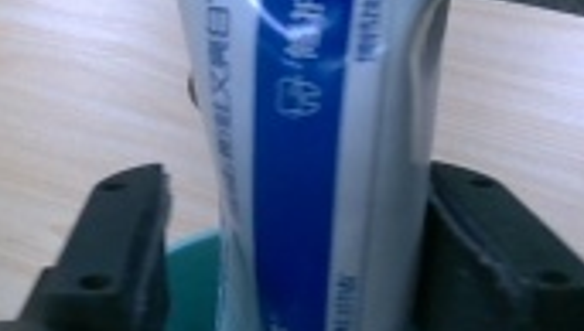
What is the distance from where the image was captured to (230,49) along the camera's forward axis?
7.5 cm

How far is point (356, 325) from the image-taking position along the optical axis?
74mm

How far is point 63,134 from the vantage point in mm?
285

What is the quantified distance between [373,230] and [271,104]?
0.059 ft

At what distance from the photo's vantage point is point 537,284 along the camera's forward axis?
0.074m

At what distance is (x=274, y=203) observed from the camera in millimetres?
78

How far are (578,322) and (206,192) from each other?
200mm

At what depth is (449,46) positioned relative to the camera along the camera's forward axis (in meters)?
0.317

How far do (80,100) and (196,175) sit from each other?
6.5 cm

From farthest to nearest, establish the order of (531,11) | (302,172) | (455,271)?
(531,11) → (455,271) → (302,172)

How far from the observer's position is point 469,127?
0.287 metres

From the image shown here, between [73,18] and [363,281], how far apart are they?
0.293 m

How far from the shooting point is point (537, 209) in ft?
0.865

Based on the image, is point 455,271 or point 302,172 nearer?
point 302,172

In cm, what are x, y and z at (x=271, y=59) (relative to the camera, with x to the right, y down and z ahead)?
(-0.2, -1.0, 7.3)

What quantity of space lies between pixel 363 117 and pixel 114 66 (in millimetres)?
257

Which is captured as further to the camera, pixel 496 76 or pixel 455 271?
pixel 496 76

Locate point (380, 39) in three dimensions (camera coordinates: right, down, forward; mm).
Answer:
(8, -12, 71)

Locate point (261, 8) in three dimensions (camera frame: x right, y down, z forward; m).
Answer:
(-0.003, -0.015, 0.073)

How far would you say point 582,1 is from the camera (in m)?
1.310

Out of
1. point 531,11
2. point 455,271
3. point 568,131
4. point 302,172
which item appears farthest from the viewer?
point 531,11

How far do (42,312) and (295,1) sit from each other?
4.0cm
